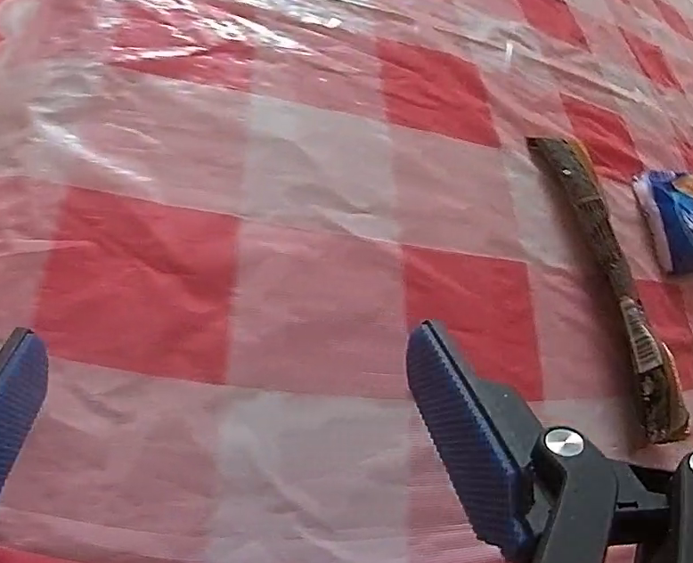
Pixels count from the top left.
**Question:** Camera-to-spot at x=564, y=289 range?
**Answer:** ~21.3 centimetres

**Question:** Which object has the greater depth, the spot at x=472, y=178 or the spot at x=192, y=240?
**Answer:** The spot at x=472, y=178

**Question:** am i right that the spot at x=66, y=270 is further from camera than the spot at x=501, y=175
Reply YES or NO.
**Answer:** NO

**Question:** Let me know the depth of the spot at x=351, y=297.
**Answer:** ~17.5 centimetres

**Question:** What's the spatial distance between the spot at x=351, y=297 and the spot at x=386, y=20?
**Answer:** ~15.1 centimetres

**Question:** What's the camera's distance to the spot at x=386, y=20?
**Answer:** ~24.7 centimetres

